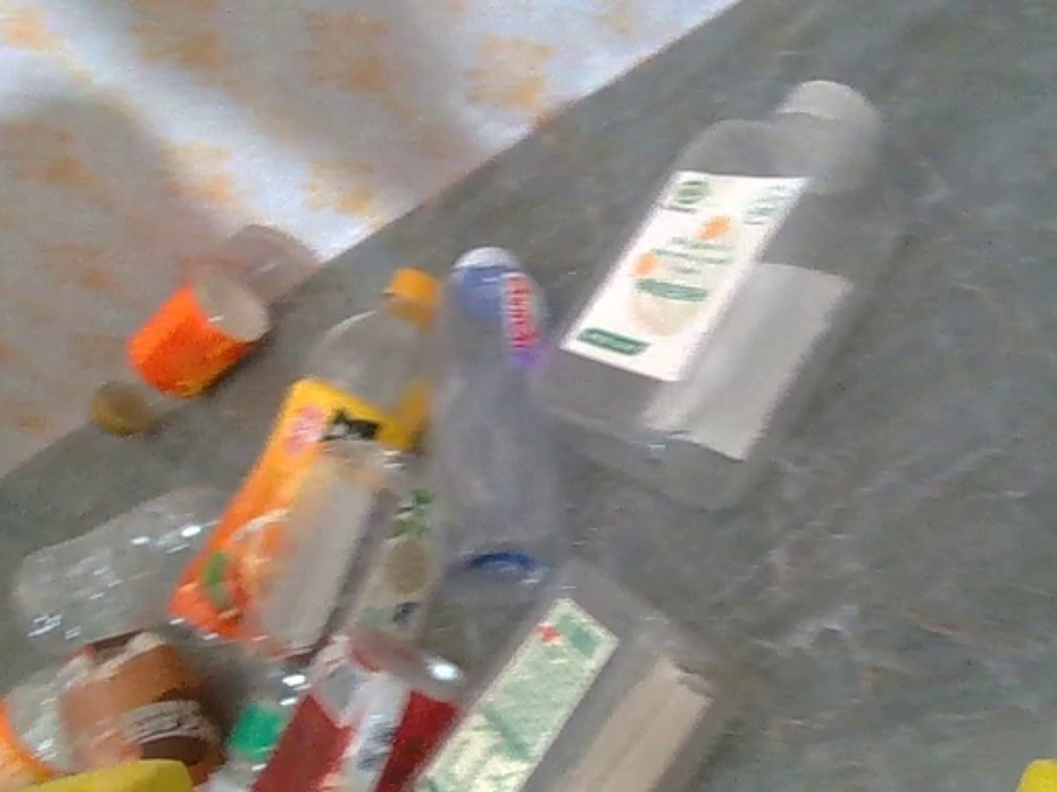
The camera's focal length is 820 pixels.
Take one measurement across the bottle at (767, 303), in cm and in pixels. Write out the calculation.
Physical span ~ 8.7 cm
Opposite edges: (644, 221), (834, 348)
Span in pixels = sqrt((834 - 644)**2 + (348 - 221)**2) = 229 px
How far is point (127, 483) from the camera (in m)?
0.608
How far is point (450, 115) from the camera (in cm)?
50.6
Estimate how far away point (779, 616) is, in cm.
26.8
